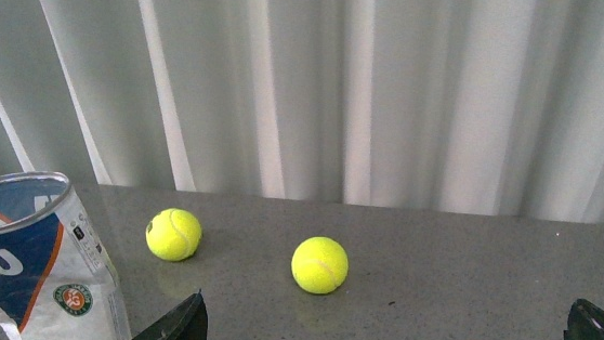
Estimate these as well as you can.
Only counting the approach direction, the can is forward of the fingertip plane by 13.5cm.
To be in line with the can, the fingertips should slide 19.5cm to the left.
